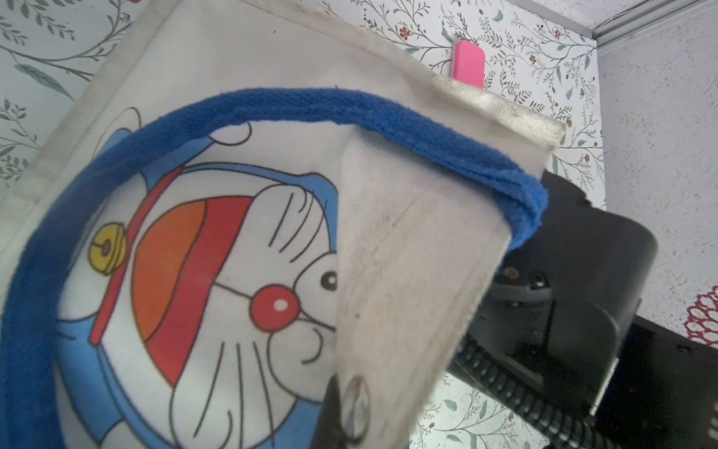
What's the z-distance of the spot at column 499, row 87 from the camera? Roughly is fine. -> 19 inches.
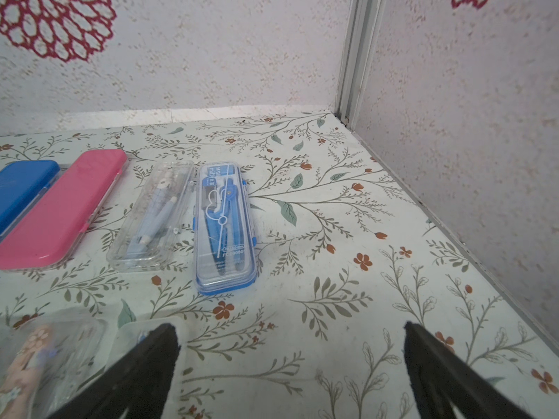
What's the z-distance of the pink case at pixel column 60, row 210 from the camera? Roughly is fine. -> 9 inches.
